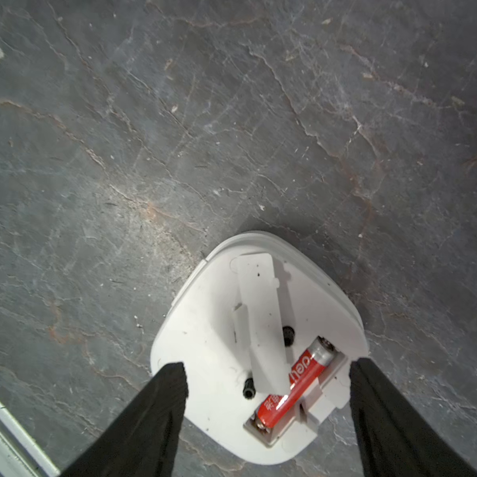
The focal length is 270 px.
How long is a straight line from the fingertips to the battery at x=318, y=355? 37mm
